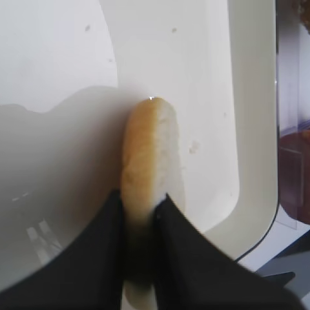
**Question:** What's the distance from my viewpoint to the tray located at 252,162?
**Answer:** 214 millimeters.

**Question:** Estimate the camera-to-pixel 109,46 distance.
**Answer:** 143 millimeters.

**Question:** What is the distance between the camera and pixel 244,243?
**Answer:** 216 millimeters.

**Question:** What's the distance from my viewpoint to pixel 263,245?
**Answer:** 273 millimeters.

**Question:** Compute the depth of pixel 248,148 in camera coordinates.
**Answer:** 211 millimeters.

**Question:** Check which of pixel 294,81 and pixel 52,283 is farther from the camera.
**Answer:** Pixel 294,81.

